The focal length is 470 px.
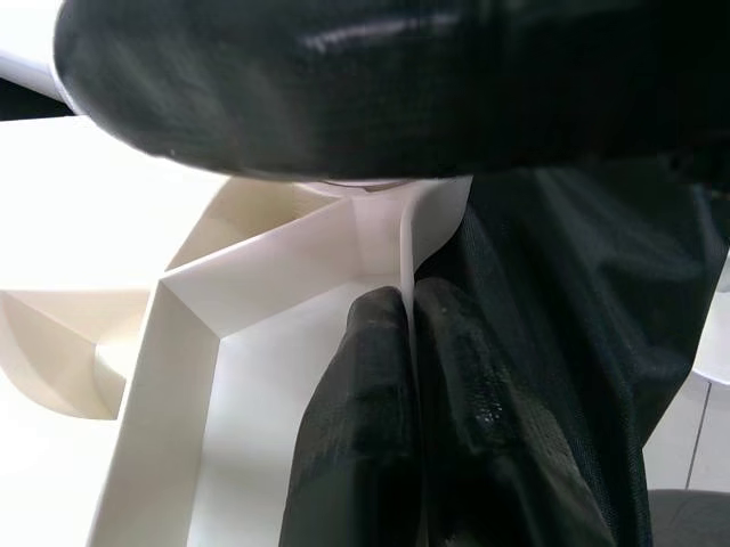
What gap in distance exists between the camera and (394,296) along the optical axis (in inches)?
3.41

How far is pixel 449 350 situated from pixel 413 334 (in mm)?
14

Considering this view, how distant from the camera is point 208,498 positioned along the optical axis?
113mm

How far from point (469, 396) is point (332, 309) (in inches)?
3.27

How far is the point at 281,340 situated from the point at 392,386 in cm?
8.0

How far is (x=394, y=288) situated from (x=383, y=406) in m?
0.04

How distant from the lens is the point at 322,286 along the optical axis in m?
0.14

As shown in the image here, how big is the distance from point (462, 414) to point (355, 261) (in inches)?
3.20

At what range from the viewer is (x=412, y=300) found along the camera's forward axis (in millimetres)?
88

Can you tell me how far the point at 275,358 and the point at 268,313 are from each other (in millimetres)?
14

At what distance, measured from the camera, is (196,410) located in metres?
0.12

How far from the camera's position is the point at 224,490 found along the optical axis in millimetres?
113

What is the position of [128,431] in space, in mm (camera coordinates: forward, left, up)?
(96, 50, -33)

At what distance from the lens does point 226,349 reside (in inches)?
5.41

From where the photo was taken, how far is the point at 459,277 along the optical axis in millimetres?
130

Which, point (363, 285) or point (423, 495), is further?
point (363, 285)

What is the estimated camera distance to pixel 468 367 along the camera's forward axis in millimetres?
62

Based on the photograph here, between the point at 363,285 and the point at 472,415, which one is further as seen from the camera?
the point at 363,285

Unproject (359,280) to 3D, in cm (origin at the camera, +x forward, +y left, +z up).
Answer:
(14.0, 0.3, -0.2)

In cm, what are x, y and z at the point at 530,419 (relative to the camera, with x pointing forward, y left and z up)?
(5.7, -2.0, -1.8)
